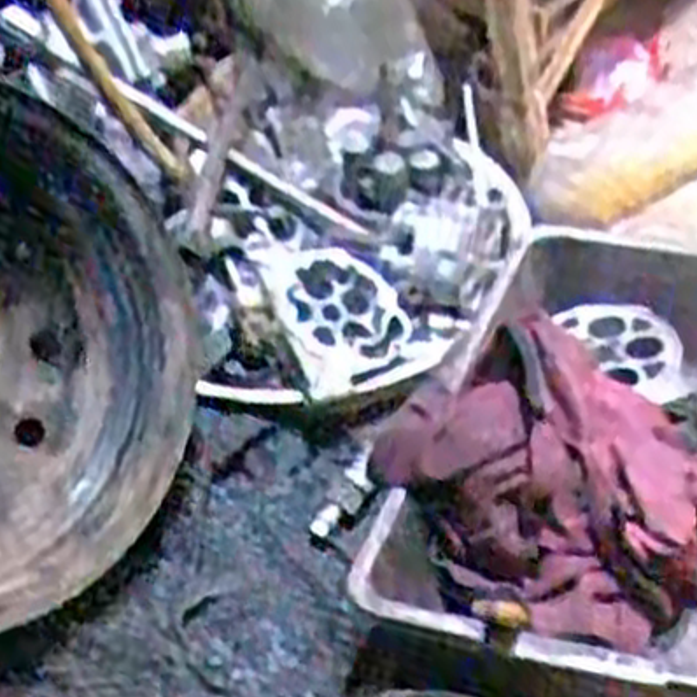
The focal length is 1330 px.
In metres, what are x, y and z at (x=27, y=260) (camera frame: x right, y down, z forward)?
(-0.230, -0.063, 1.009)

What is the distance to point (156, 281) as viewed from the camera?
40.61 inches

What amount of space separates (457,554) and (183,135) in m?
0.464

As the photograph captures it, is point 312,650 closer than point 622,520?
No

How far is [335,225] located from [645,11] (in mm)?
658

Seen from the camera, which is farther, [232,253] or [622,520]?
[232,253]

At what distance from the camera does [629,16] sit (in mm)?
1611

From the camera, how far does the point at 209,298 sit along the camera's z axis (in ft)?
3.473

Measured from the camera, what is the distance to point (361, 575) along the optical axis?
0.823m

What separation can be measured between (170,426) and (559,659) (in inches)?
15.54

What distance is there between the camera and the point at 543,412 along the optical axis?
83.0 cm

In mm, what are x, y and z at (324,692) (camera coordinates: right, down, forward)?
(-16, 234, 902)

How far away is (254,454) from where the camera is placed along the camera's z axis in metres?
1.044

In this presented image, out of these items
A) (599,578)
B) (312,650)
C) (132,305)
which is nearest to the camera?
(599,578)

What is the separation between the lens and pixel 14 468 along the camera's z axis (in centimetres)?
101.5

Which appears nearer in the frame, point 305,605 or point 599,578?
point 599,578

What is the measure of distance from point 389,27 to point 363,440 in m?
0.400

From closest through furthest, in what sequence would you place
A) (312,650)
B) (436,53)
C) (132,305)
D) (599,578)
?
(599,578)
(312,650)
(132,305)
(436,53)

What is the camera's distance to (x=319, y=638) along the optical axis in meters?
0.936

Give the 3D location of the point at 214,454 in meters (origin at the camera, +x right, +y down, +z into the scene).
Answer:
(-0.101, 0.082, 1.041)

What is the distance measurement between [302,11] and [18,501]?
1.684ft

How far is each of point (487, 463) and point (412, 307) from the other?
26.6 cm

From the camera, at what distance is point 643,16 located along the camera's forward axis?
5.266ft
